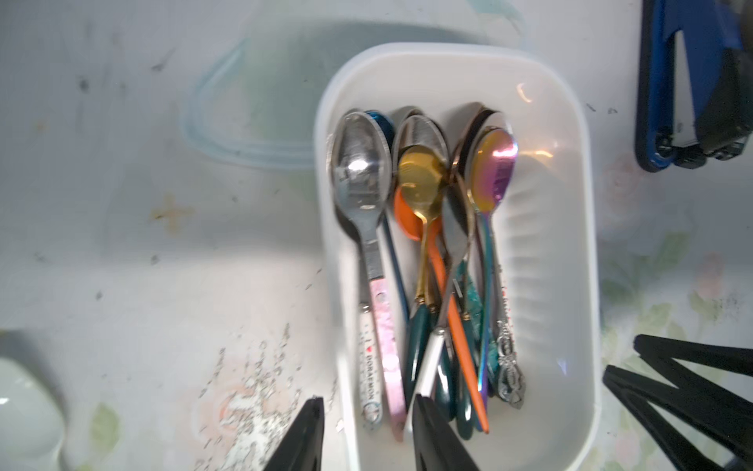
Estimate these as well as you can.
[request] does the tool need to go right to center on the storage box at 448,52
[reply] Yes
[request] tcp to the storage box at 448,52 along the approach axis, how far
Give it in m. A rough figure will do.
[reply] The storage box at 448,52 lies ahead of the gripper tips, along the gripper axis, by 0.11 m.
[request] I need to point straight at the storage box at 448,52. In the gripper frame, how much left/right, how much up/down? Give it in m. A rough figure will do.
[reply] Aligning the claw with the storage box at 448,52 in the gripper's frame takes 0.04 m right and 0.11 m up.
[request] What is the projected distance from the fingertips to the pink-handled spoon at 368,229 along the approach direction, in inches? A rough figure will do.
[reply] For the fingertips to be even with the pink-handled spoon at 368,229, the arm must advance 4 in.
